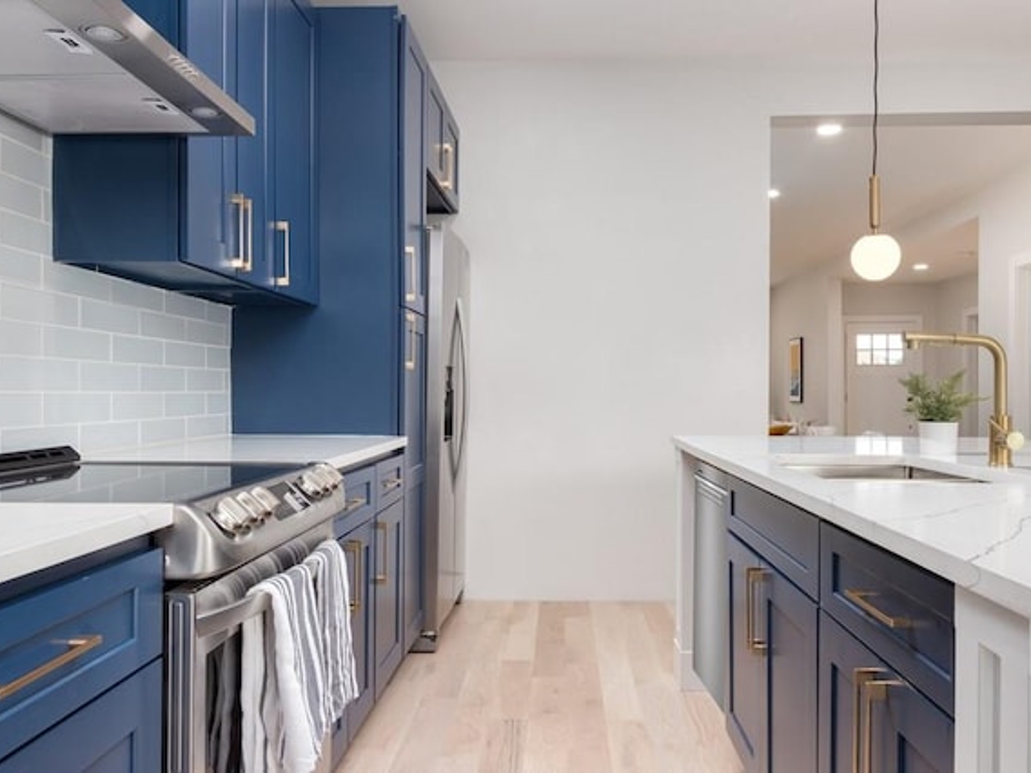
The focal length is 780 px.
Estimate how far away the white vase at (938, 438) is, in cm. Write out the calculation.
Edge pixels: (918, 438), (959, 438)
Real span ≈ 12.1 cm
Span in the image = 959 − 918 = 41 px
Distance from the camera = focal length × real span ÷ span in the image = 780 × 12.1 ÷ 41 = 230.2 cm
